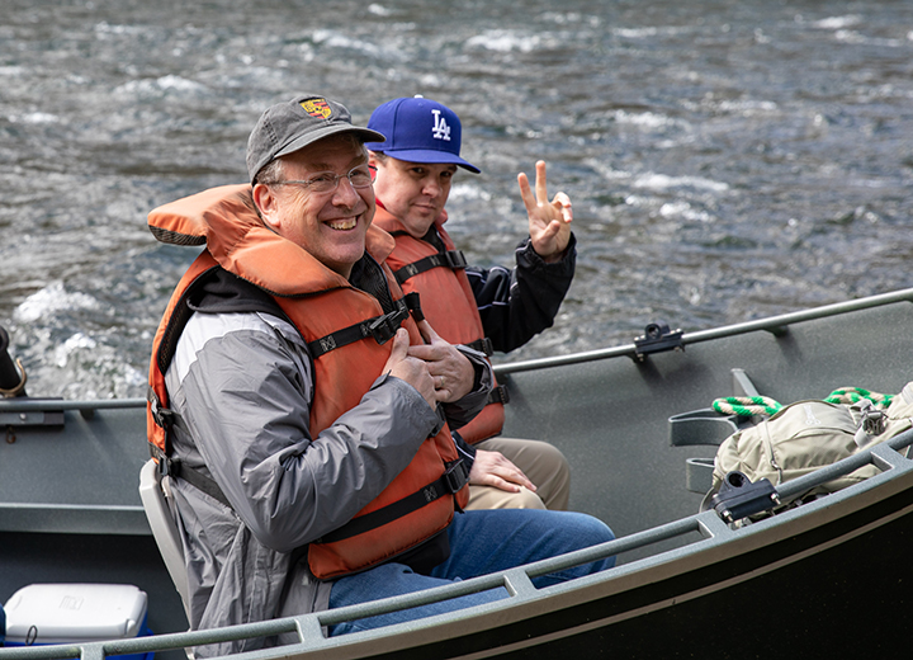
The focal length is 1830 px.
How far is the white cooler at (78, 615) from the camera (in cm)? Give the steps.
Endpoints: (5, 616), (147, 608)
True size ≈ 36.3 cm
Size in pixels = √((147 − 5)² + (616 − 608)²) = 142 px
Distance = focal length × true size / size in pixels = 1830 × 36.3 / 142 = 467.8 cm
